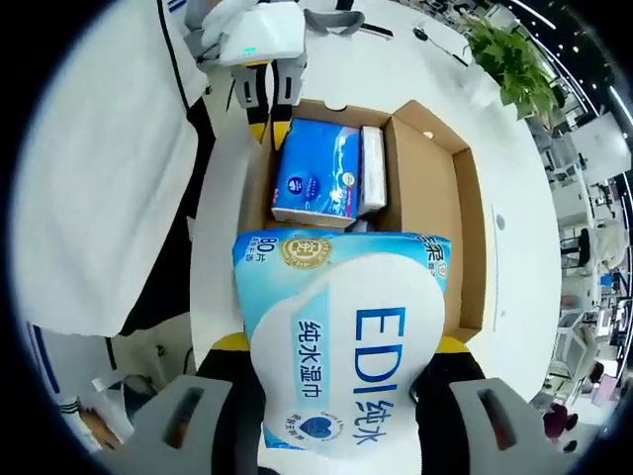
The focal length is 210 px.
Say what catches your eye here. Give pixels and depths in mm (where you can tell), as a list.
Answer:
- table (514,227)
- blue tissue pack (316,172): 231 mm
- shoe box (426,169): 250 mm
- pale blue wet-wipe pack (342,346): 66 mm
- potted plant (514,60)

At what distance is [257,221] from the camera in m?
0.215

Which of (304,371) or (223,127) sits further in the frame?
(223,127)

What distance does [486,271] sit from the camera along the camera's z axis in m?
0.243

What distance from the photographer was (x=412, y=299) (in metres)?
0.068

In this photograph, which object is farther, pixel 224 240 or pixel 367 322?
pixel 224 240

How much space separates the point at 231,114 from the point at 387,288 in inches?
14.79

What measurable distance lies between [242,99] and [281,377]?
0.819 ft

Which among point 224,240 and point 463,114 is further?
point 463,114

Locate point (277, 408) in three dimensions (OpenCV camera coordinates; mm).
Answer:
(-23, 68, 63)

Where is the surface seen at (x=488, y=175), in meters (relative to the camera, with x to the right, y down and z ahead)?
(0.378, -0.162, 0.390)

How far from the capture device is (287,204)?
8.70 inches

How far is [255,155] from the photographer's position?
0.282 metres

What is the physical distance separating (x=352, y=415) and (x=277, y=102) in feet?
0.883

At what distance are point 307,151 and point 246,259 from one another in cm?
19.6

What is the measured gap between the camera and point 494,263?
1.154 feet

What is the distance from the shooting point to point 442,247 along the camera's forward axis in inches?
3.22

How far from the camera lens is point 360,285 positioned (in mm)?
67
